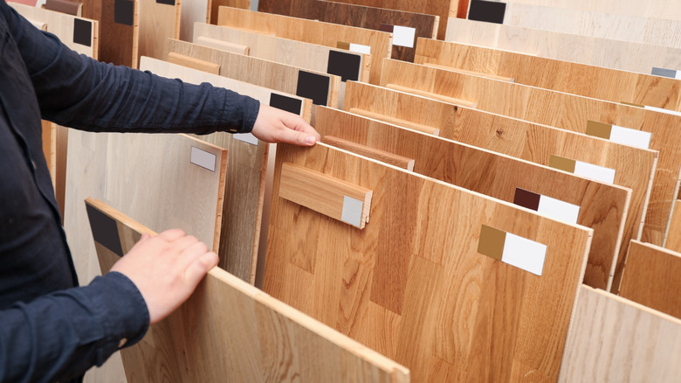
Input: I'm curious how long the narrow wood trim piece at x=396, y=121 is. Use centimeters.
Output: around 18 centimeters
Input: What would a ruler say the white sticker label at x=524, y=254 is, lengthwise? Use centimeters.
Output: around 7 centimeters
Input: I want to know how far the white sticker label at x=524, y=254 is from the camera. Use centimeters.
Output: around 137 centimeters
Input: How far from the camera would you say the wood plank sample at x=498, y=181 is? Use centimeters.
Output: around 153 centimeters
